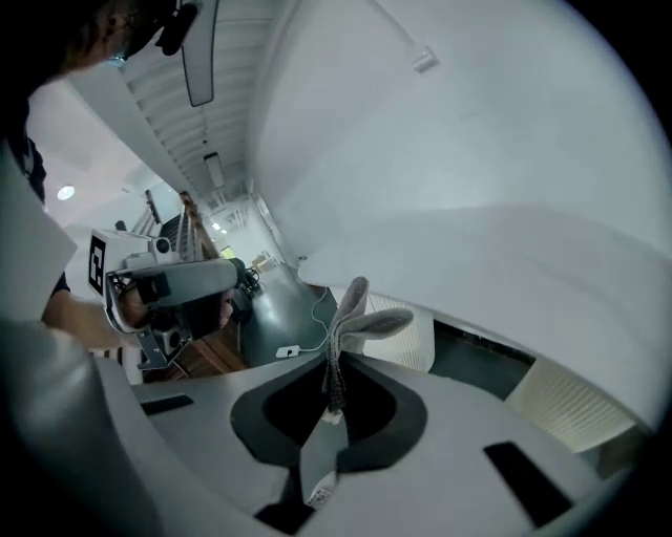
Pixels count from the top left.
Give the depth of the surface at x=351, y=211 relative to the camera.
A: 1.76 meters
B: 1.04 meters
=> B
How much distance lies between the surface at x=291, y=212 and the surface at x=216, y=239, point to point?
A: 1.89 meters
B: 3.80 meters
=> B
Guess how far the surface at x=255, y=217 is from the lens.
A: 2.52 meters
B: 4.05 meters
C: 1.57 meters
=> B
What is the depth value of the surface at x=291, y=212?
A: 1.95 meters
B: 4.13 meters
C: 8.75 meters
=> A
Distance from the surface at x=393, y=166 to the surface at x=379, y=300?
A: 1.18 meters
B: 0.60 meters
=> B
Okay, the surface at x=393, y=166 versus the surface at x=216, y=239: which one's closer to the camera?
A: the surface at x=393, y=166
B: the surface at x=216, y=239
=> A
From this vantage point, how far off is the surface at x=275, y=288?
A: 1.87 meters
B: 2.94 meters
C: 0.76 meters
D: 1.19 meters
=> B
Give me the direct distance from the surface at x=275, y=288 to the surface at x=255, y=217.
A: 1.37 meters
B: 2.41 meters
=> B
